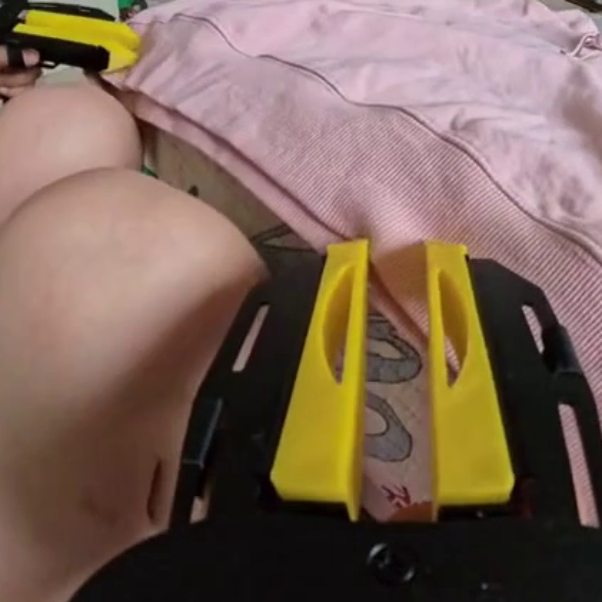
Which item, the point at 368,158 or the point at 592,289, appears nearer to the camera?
the point at 592,289

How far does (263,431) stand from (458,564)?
0.135 feet

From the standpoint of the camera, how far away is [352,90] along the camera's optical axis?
0.23 meters

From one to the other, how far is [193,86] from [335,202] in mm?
156

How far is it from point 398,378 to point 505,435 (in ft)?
0.46

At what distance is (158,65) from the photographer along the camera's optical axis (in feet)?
0.94

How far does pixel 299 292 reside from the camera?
103 mm

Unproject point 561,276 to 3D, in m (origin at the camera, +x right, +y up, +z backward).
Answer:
(0.108, 0.008, -0.145)

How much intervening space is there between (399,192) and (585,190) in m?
0.10

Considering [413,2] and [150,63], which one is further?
[413,2]

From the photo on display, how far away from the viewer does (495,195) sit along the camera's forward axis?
168mm

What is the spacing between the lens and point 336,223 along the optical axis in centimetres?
18.7

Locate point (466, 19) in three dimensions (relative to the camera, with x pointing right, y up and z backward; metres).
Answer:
(0.199, 0.366, -0.410)

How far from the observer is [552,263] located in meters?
0.15

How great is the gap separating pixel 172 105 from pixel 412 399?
244mm

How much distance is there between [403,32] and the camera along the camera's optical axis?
0.975 feet

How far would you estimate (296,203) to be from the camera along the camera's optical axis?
0.20 meters

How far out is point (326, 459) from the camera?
0.07m

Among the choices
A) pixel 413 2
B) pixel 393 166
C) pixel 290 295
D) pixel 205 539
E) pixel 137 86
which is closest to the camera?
pixel 205 539

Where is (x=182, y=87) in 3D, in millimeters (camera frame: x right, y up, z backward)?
(-92, 148, -265)

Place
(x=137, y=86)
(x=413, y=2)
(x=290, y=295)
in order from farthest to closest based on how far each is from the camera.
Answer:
(x=413, y=2) → (x=137, y=86) → (x=290, y=295)

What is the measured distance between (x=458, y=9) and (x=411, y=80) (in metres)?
0.36

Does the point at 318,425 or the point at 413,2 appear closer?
the point at 318,425
